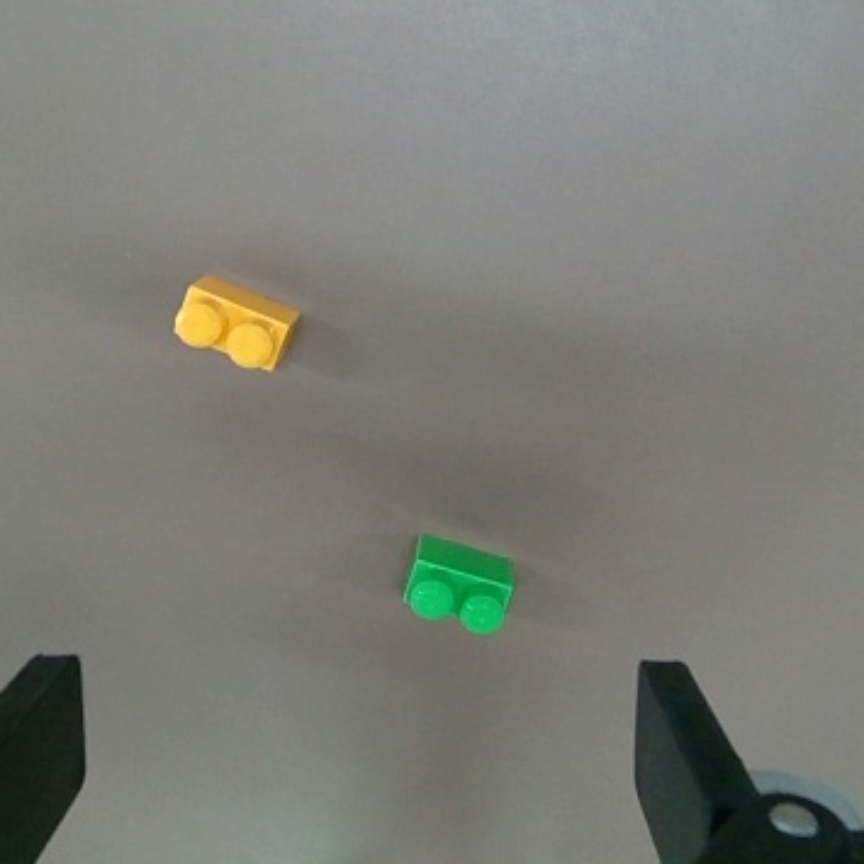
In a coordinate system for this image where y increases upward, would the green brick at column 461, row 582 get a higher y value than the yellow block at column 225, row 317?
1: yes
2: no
2

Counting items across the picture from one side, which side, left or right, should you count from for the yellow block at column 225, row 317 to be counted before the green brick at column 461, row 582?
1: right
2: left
2

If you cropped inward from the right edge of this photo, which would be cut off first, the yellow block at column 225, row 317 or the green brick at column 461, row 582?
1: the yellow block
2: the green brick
2

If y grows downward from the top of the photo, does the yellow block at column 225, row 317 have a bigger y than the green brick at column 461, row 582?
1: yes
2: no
2

